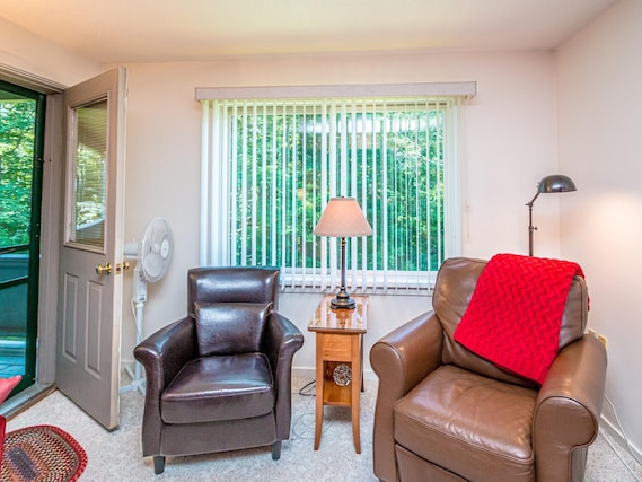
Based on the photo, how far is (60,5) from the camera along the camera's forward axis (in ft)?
5.84

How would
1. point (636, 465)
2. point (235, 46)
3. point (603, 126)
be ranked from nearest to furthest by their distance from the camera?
1. point (636, 465)
2. point (603, 126)
3. point (235, 46)

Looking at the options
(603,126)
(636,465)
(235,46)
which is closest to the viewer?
(636,465)

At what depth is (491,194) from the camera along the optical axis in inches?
92.7

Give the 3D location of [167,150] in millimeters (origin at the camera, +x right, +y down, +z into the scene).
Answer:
(-1178, -692, 2498)

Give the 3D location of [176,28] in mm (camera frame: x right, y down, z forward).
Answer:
(-898, -1317, 2023)

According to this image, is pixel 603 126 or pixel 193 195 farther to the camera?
pixel 193 195

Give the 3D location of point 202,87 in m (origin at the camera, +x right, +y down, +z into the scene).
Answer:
(-0.88, -1.14, 2.41)

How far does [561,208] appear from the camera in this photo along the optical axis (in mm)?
2282

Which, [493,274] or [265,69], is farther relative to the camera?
[265,69]

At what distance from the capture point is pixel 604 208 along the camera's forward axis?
1901 millimetres

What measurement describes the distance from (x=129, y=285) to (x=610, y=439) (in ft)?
10.7

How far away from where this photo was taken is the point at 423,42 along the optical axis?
220 centimetres

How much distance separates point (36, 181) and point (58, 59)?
83cm

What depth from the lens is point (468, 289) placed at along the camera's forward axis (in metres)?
1.78

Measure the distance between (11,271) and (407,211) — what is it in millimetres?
2662

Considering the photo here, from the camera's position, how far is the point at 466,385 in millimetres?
1483

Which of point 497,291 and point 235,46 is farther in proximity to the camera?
point 235,46

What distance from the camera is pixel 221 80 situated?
246 cm

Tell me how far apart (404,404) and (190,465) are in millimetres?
1101

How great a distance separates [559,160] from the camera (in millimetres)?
2288

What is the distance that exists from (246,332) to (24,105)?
81.1 inches

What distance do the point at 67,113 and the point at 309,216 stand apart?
5.75ft
